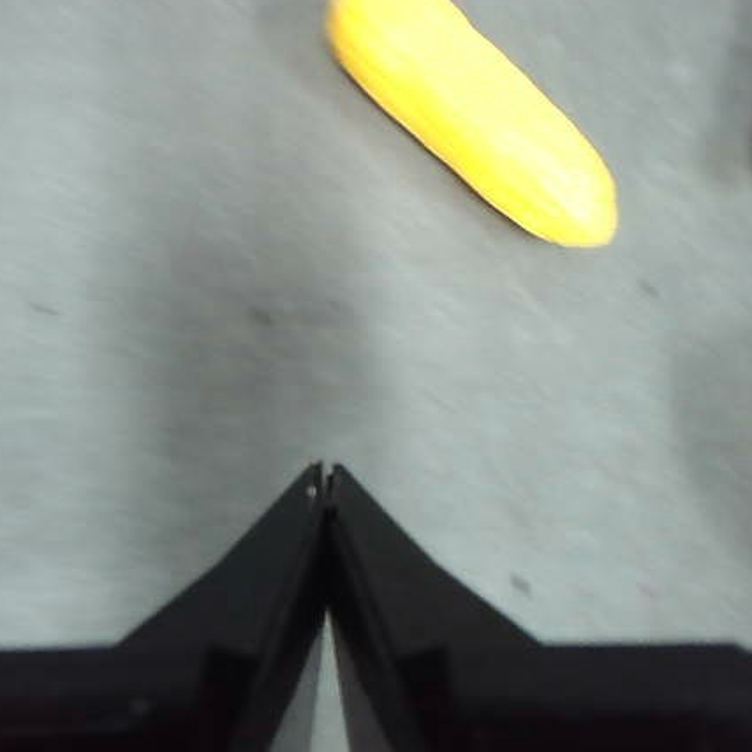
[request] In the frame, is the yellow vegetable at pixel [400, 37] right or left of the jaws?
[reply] Right.
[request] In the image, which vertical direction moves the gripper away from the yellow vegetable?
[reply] Down.
